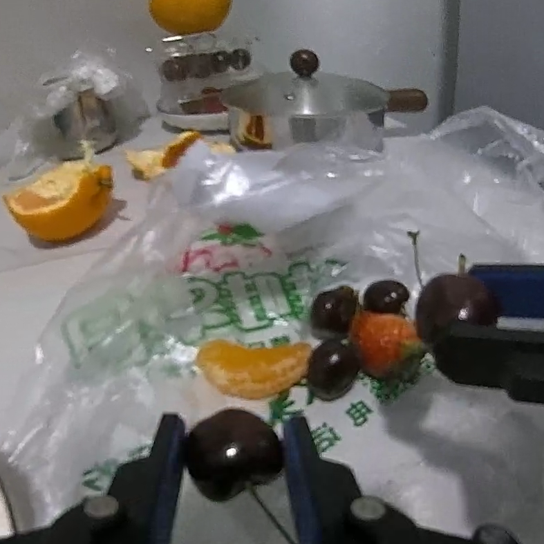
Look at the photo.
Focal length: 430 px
If the arms must not cross, with one working from the image's left and the other from its right, which object goes to the right arm, the strawberry at (386, 341) or the peeled orange segment at (255, 368)?

The strawberry.

If this photo were rotated 180 degrees, which would then sit nearer the bottom edge, the strawberry at (386, 341) or the whole orange at (191, 0)?

The whole orange.

In a left-right flipped copy of this picture, which side would the dark cherry at (234, 455) be on relative to the strawberry at (386, 341), left or right?

Right.

